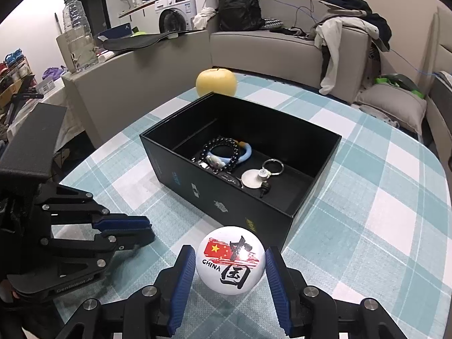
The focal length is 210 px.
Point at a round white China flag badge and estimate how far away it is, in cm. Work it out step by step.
Pixel: (230, 261)
Endpoints: (230, 226), (230, 295)
Size in pixels = 295 - 226 = 69 px
True size ≈ 4.2 cm
Depth = focal length * true size / size in pixels = 210 * 4.2 / 69 = 12.8 cm
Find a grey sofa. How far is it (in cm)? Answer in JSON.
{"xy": [292, 53], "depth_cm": 101.0}
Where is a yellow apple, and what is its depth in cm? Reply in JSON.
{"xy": [215, 82], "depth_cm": 31.0}
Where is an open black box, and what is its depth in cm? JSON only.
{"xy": [292, 196], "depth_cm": 22.2}
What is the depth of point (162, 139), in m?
0.218
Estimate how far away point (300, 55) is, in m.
0.988
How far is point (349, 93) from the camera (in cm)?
99.4
